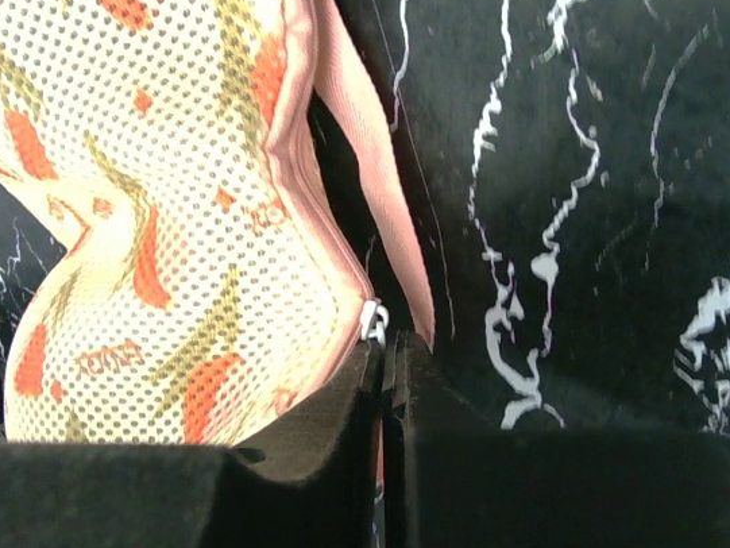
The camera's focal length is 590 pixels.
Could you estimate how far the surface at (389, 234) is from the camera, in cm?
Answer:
16.0 cm
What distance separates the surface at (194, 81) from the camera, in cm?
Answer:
14.8 cm
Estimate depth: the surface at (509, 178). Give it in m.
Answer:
0.143 m
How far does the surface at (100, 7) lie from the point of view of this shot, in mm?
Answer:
147 mm
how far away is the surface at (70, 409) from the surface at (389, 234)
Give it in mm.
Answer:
105 mm
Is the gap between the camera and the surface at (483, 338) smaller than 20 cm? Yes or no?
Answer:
yes
